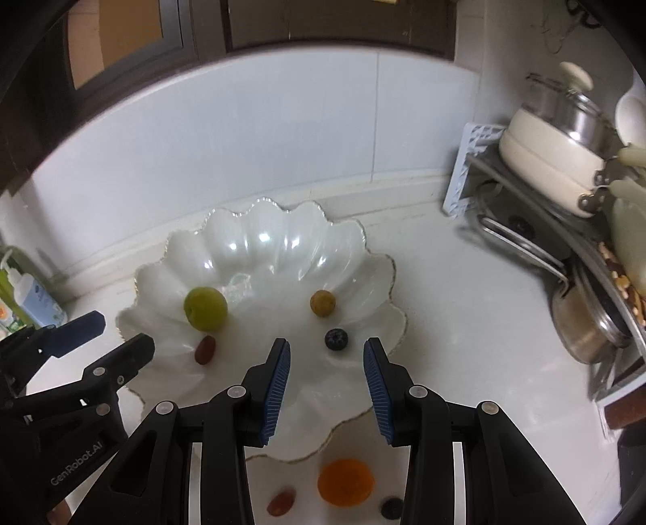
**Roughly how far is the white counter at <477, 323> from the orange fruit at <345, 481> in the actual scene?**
22cm

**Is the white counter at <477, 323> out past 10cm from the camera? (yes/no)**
yes

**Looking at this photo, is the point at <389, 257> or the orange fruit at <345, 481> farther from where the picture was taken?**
the point at <389, 257>

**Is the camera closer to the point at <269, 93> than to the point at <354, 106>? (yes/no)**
yes

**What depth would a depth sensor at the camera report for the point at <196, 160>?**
25cm

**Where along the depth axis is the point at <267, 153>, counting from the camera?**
28cm

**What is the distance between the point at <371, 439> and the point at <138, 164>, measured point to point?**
40cm

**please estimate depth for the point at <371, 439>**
19cm

